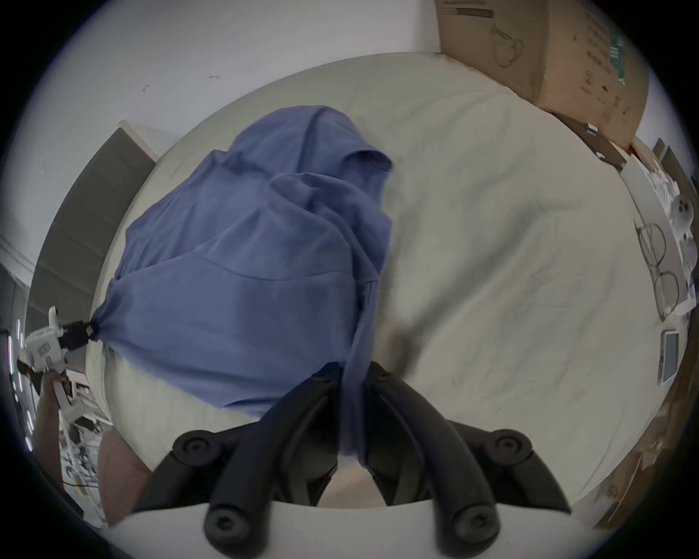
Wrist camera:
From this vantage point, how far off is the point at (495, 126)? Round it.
That's 18 centimetres.

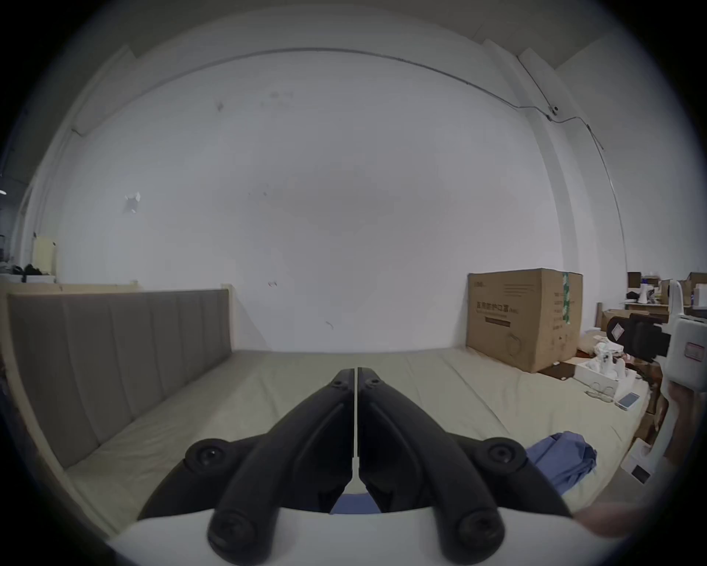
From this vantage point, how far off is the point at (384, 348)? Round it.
That's 122 centimetres.

